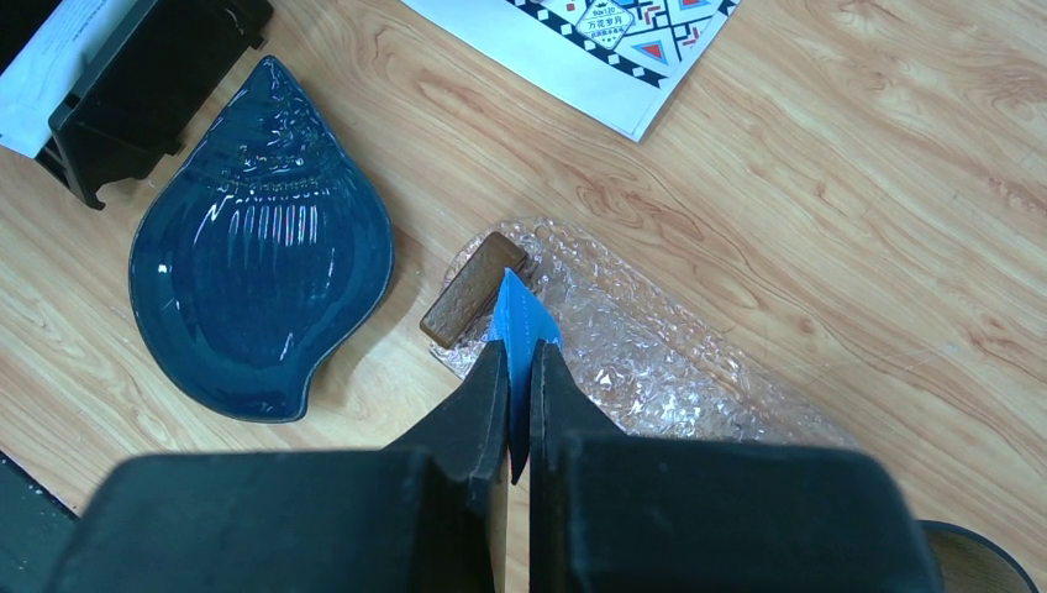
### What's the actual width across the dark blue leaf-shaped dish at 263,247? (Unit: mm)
Approximately 147 mm.

